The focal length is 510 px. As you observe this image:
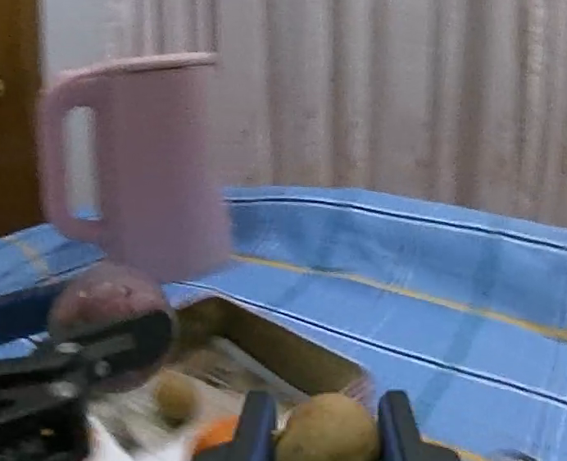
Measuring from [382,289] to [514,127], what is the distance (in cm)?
116.8

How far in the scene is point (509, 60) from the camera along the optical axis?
1.292m

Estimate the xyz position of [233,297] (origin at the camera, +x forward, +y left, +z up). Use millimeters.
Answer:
(446, 45, -59)

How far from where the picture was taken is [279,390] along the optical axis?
313 millimetres

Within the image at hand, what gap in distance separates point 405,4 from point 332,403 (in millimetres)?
1306

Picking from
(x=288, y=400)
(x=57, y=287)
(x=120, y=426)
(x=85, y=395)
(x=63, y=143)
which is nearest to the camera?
(x=85, y=395)

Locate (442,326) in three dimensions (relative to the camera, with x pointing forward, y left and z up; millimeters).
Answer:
(377, -126, -75)

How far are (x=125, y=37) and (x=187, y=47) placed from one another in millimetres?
134

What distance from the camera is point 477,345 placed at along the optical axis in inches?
13.73

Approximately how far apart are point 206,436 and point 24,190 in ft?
3.401

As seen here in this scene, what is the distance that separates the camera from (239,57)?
1075mm

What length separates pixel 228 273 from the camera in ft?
1.623

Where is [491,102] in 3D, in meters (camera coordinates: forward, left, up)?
(1.344, -0.596, 0.386)

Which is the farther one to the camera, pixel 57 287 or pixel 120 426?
pixel 120 426

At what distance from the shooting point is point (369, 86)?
127.2 cm

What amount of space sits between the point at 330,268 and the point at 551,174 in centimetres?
139.8

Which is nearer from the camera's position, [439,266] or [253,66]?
[439,266]

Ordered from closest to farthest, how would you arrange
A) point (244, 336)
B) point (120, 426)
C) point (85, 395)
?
point (85, 395), point (120, 426), point (244, 336)

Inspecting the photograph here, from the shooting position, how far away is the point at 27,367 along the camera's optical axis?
120 mm

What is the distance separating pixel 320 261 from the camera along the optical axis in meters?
0.488

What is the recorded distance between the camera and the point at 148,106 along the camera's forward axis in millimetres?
434

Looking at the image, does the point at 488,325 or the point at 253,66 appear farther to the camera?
the point at 253,66

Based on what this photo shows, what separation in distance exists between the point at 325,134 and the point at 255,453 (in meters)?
1.135
